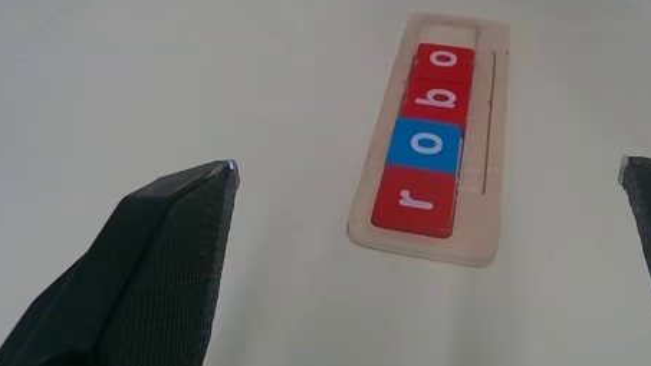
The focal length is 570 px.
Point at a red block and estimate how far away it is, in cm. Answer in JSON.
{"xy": [414, 203], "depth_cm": 20.5}
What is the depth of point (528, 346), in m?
0.174
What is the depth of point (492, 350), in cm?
17.3
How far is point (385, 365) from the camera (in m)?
0.169
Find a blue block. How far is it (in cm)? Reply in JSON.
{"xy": [427, 145], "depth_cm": 22.4}
